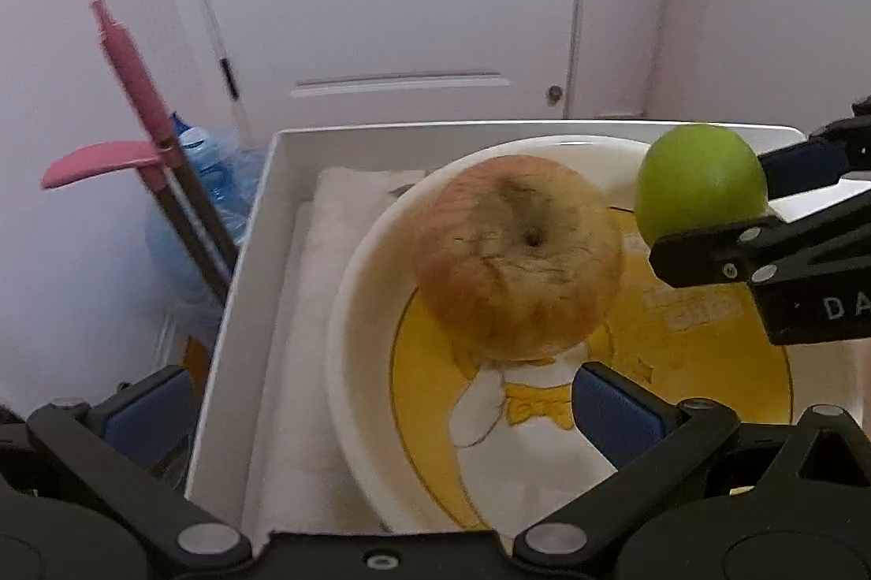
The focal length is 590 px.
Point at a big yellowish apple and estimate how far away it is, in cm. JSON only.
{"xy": [519, 247], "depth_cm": 17.6}
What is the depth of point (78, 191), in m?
0.794
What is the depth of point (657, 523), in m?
0.059
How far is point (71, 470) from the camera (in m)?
0.071
